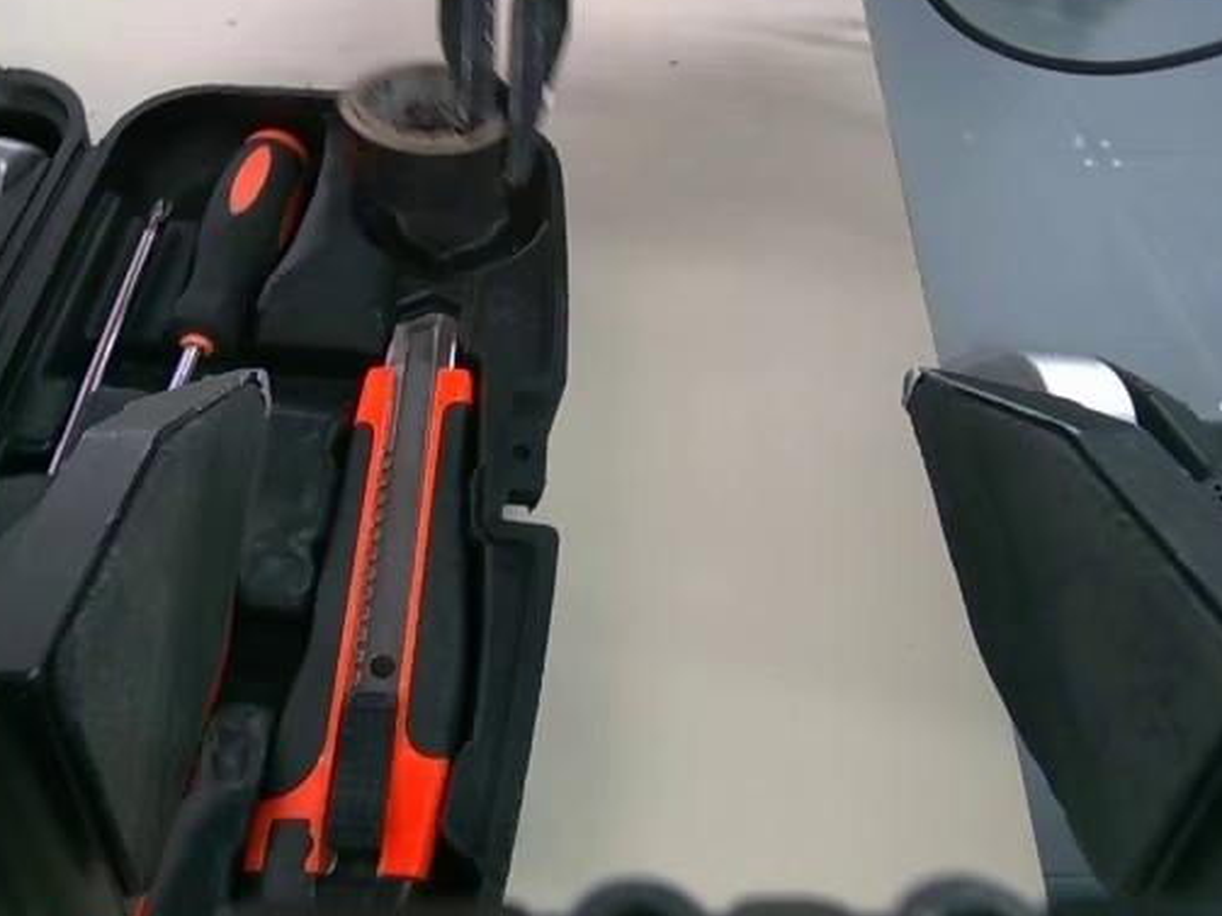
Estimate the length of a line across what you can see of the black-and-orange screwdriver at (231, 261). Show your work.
Real size ≈ 2.1 cm
Edge pixels: (198, 248), (268, 276)
Size in pixels = √((268 − 198)² + (276 − 248)²) = 75 px
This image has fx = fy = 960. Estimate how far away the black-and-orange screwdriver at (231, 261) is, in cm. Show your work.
Distance from the camera = focal length × real size / size in pixels = 960 × 2.1 / 75 = 26.9 cm
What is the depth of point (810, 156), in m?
0.333
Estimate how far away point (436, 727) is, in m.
0.199
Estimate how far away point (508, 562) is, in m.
0.214
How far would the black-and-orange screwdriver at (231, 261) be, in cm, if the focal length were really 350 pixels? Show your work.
Distance from the camera = focal length × real size / size in pixels = 350 × 2.1 / 75 = 9.8 cm
